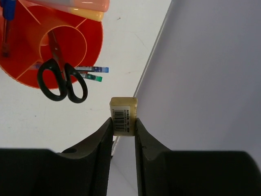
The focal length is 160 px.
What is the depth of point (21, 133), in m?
0.375
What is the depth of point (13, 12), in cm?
17.8
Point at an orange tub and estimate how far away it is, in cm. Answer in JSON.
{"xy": [93, 40], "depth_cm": 27.6}
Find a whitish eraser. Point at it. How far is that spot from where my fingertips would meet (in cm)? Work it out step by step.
Where the fingertips would meet: pixel (123, 118), depth ~ 14.9 cm
Whitish eraser: pixel (124, 110), depth ~ 12.7 cm
Ahead = object depth - fingertip depth = 12.7 - 14.9 = -2.2 cm
Right of the fingertips ~ 0.1 cm
Down from the fingertips ~ -0.9 cm
Straight-line distance = sqrt(ahead**2 + right**2 + down**2) = sqrt((-2.2)**2 + 0.1**2 + (-0.9)**2) = 2.4 cm
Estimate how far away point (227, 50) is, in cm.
40.3
